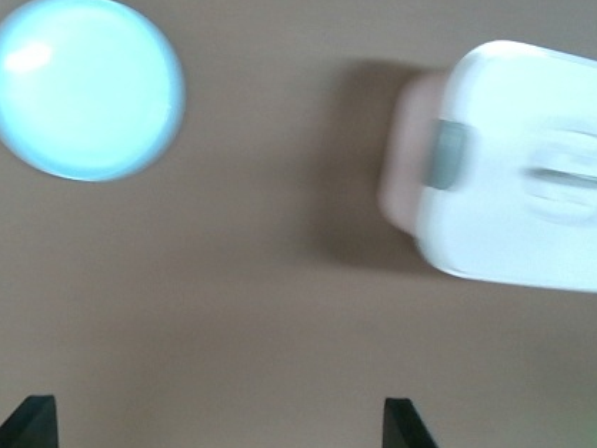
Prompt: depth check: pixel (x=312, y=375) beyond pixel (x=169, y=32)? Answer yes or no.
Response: Yes

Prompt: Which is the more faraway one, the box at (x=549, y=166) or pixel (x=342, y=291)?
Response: pixel (x=342, y=291)

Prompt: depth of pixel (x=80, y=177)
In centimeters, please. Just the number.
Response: 56.4

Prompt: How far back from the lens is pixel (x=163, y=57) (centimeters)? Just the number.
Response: 56.8

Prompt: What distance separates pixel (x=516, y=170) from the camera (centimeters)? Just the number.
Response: 57.5

